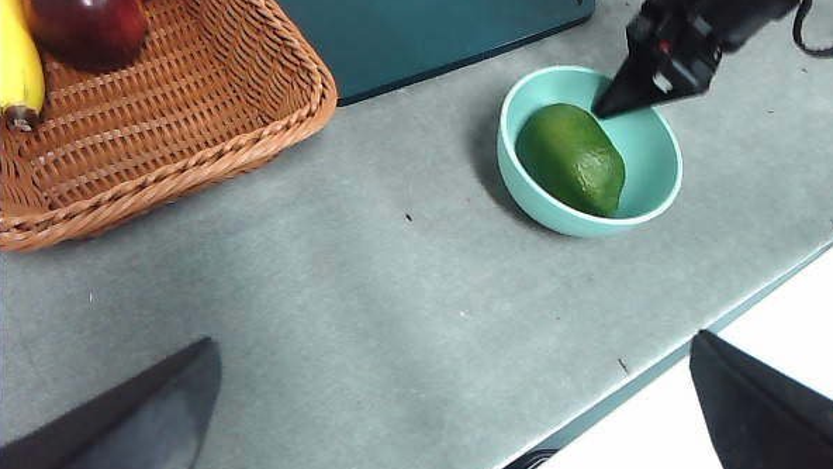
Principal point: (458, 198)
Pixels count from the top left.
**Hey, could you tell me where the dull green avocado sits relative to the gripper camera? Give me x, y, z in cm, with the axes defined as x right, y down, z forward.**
(7.2, -2.5, 40.2)

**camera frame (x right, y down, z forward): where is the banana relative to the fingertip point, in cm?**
(-25.8, -13.5, 24.6)

